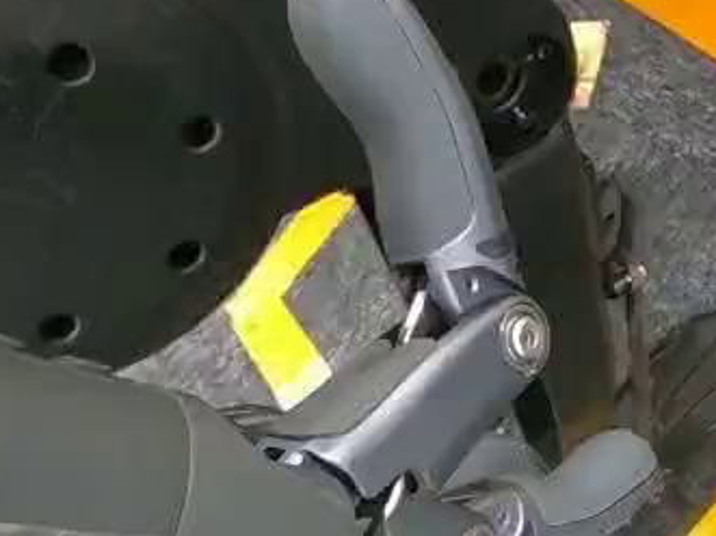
- depth to the spot at pixel (658,20): 78.9 centimeters
- depth at the spot at pixel (565,385): 47.0 centimeters
- camera depth of the spot at pixel (57,98): 19.6 centimeters
